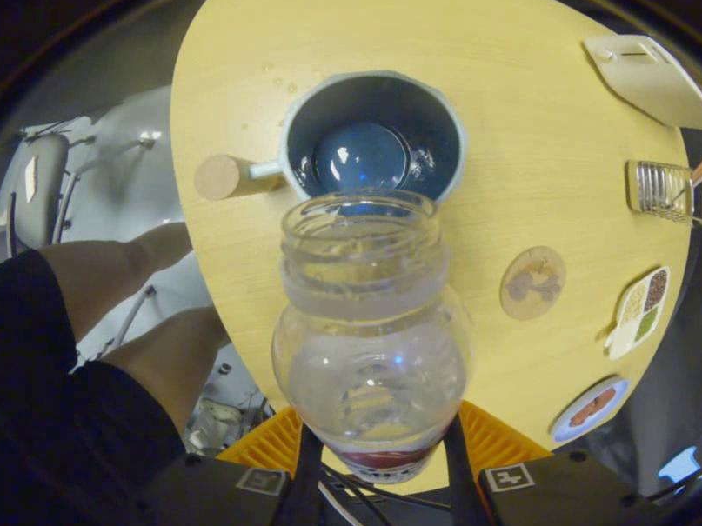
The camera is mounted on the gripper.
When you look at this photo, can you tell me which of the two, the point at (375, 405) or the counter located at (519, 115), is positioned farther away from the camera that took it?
The counter located at (519, 115)
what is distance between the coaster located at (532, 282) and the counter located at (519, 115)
0.197 meters
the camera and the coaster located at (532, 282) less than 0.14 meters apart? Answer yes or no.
No
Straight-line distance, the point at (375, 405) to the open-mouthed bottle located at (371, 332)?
0.027 meters
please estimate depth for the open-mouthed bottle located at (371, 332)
0.073 meters
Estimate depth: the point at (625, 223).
0.225 meters
